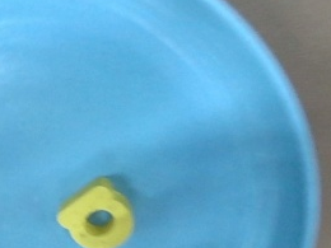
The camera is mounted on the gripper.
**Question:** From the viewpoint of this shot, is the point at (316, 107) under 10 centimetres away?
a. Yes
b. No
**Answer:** b

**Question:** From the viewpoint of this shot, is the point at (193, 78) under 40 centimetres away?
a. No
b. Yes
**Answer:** b

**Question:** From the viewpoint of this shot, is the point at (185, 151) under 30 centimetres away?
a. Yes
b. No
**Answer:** a

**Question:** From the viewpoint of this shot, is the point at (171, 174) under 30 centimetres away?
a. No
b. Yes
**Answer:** b

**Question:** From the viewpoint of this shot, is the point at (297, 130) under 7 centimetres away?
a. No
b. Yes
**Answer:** a

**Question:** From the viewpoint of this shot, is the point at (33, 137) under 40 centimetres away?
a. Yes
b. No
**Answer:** a

